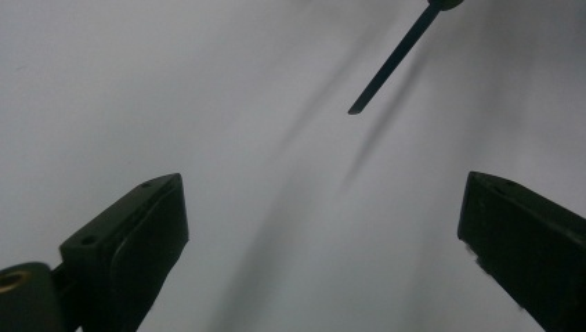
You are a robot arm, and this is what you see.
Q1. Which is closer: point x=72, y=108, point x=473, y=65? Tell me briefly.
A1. Point x=72, y=108, by the look of it.

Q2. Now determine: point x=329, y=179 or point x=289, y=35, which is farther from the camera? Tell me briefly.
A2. Farther: point x=289, y=35

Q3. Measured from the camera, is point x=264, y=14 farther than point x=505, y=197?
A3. yes

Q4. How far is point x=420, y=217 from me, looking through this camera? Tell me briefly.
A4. 17.8 cm, roughly.

